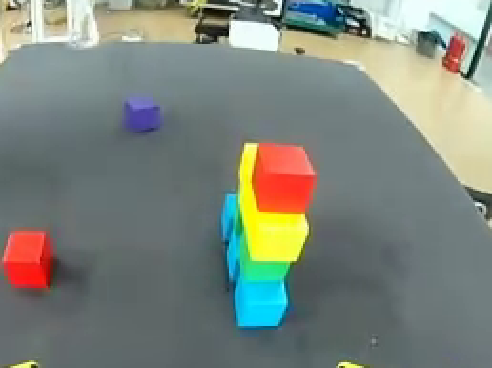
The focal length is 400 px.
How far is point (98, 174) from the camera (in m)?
0.393
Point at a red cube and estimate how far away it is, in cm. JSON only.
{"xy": [287, 176], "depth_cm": 22.4}
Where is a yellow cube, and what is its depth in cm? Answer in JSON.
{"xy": [277, 237], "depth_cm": 23.9}
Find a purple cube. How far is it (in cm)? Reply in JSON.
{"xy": [142, 113], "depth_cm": 44.4}
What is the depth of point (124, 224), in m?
0.346
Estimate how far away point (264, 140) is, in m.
0.474
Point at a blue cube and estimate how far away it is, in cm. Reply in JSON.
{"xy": [260, 304], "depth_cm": 26.9}
